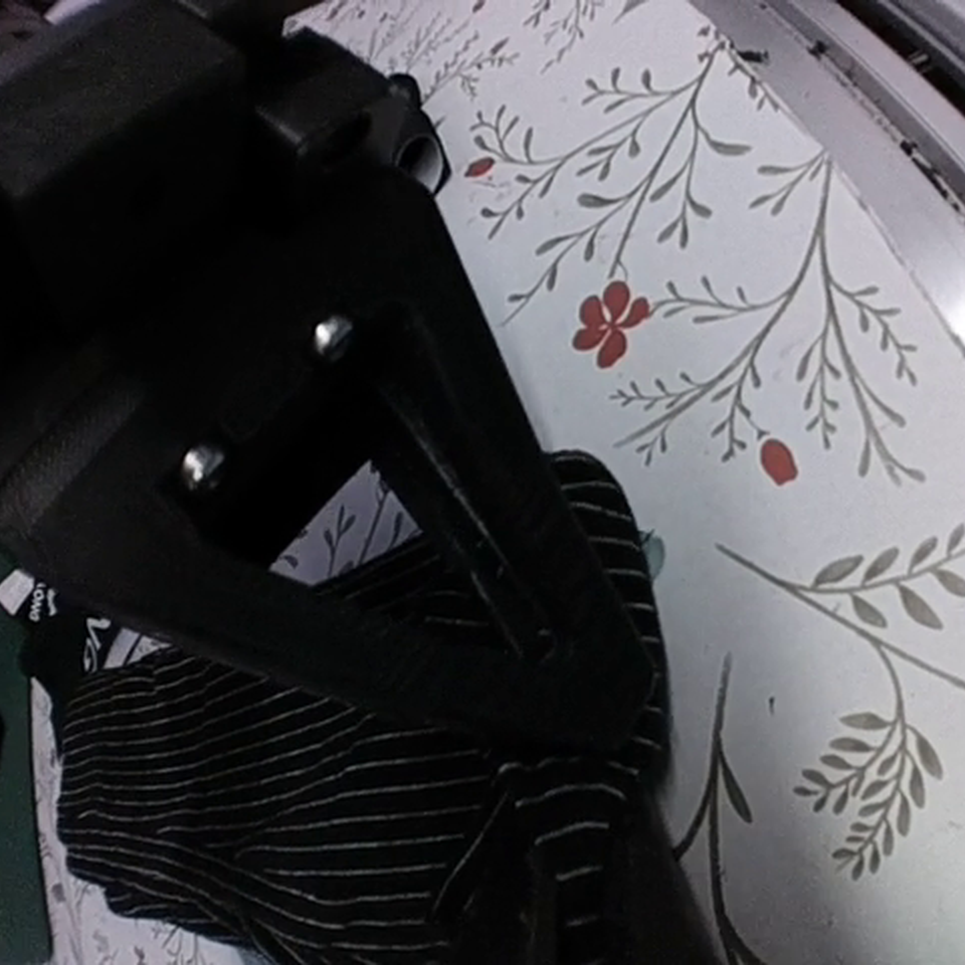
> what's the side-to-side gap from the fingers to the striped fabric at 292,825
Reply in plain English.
The lateral shift required before the jaws line up with the striped fabric at 292,825 is 6.9 centimeters left.
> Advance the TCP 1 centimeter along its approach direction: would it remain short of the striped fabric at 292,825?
yes
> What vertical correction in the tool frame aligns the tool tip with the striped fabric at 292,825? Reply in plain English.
Seen from the wrist camera, the striped fabric at 292,825 sits off the gripper axis vertically, at 4.9 centimeters down.
